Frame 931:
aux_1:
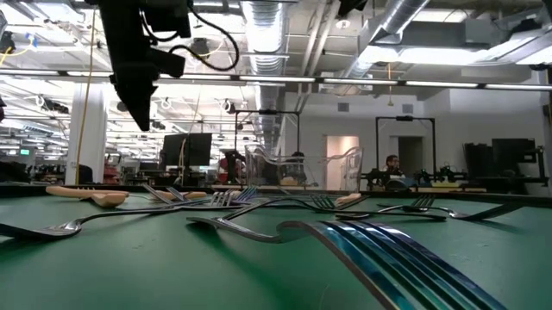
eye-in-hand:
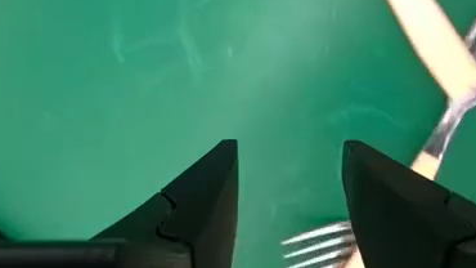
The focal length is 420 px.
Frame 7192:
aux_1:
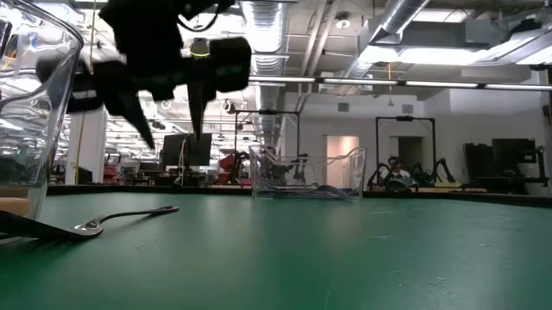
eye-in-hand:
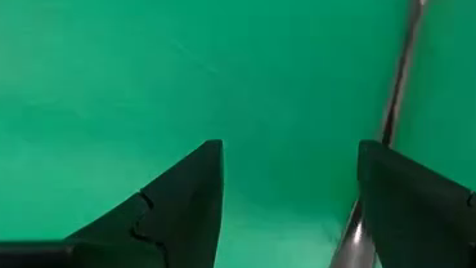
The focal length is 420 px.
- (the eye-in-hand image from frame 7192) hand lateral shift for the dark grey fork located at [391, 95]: 4.3 cm right.
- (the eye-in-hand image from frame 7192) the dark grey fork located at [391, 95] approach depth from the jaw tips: 5.2 cm.
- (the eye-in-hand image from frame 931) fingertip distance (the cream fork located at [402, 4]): 13.0 cm.
